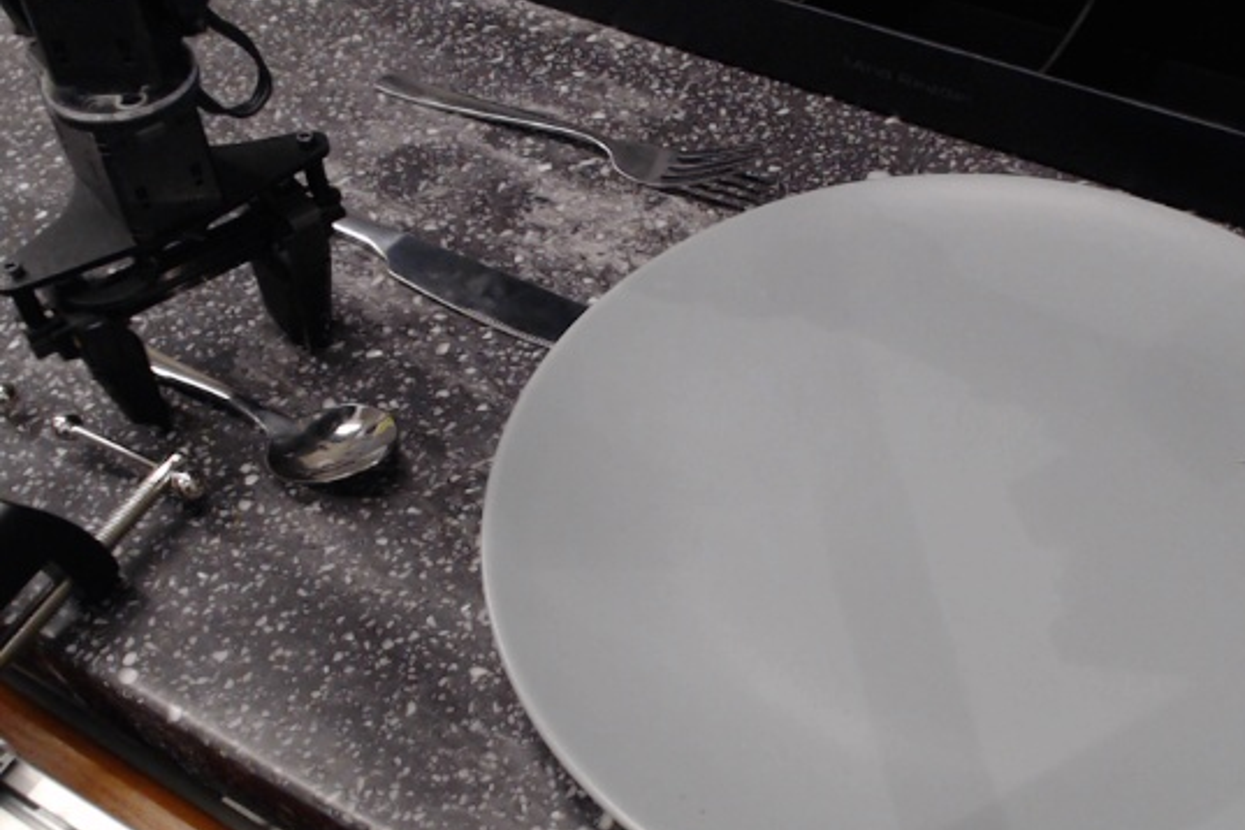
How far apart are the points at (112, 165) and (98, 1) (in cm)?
4.9
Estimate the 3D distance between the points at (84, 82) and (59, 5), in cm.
2.3
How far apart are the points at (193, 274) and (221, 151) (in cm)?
3.8
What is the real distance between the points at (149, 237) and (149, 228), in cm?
0.3
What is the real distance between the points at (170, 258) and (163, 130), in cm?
5.3
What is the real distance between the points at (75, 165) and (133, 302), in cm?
4.3
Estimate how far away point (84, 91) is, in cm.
36.4
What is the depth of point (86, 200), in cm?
41.0
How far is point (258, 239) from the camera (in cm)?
43.3
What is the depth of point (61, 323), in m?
0.404
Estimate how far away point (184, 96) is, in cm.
37.1
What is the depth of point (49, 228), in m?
0.402
